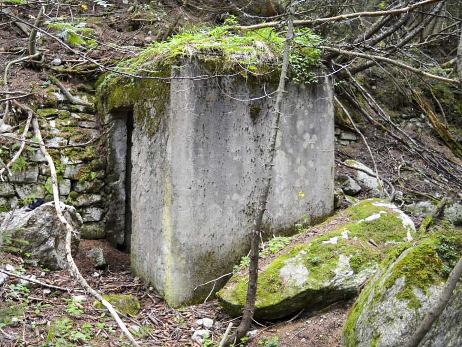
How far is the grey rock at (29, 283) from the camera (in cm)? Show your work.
Edges: (21, 285), (39, 285)
Physical span ≈ 18.5 cm
Span in the image = 39 - 21 = 18 px
Focal length ≈ 400 px
Distance from the camera = focal length * physical span / span in the image = 400 * 18.5 / 18 = 411.1 cm
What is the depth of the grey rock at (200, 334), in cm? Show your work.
Edges: (191, 336), (209, 333)
Physical span ≈ 17.5 cm
Span in the image = sqrt((209 - 191)^2 + (336 - 333)^2) = 18 px
Distance from the camera = focal length * physical span / span in the image = 400 * 17.5 / 18 = 388.9 cm
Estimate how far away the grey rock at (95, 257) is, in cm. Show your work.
Edges: (85, 257), (105, 257)
Physical span ≈ 24.3 cm
Span in the image = 105 - 85 = 20 px
Distance from the camera = focal length * physical span / span in the image = 400 * 24.3 / 20 = 486.0 cm
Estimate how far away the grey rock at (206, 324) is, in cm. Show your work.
Edges: (196, 320), (212, 326)
Physical span ≈ 17.0 cm
Span in the image = sqrt((212 - 196)^2 + (326 - 320)^2) = 17 px
Distance from the camera = focal length * physical span / span in the image = 400 * 17.0 / 17 = 400.0 cm
